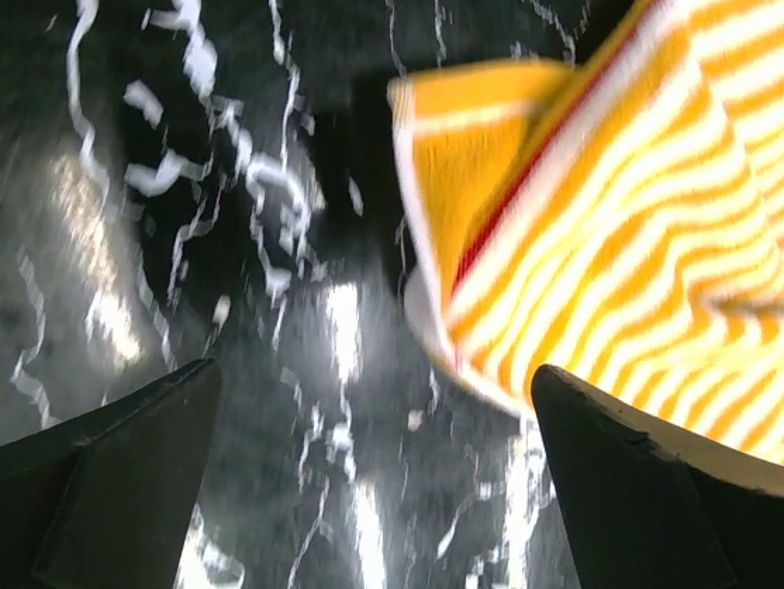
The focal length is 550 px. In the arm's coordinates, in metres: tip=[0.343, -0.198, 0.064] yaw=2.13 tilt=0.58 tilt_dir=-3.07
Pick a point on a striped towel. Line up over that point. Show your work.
Striped towel: pixel (621, 213)
Spot straight below the gripper: (333, 311)
Gap right in the picture ≈ 0.102 m
Gap up in the picture ≈ 0.034 m
Picture right, in the arm's axes = (cos(yaw), sin(yaw)) = (cos(2.13), sin(2.13)) = (-0.531, 0.848)
Picture up, in the arm's axes = (-sin(yaw), cos(yaw)) = (-0.848, -0.531)
Move = gap right × picture right + gap up × picture up = 0.102 × (-0.531, 0.848) + 0.034 × (-0.848, -0.531) = (-0.083, 0.068) m
Goal = tip + move = (0.343, -0.198) + (-0.083, 0.068) = (0.260, -0.130) m
Distance to move = √((-0.083)² + 0.068²) = 0.107 m
Lined up before moving (within 0.02 m)? 0.107 ≥ 0.02, so no
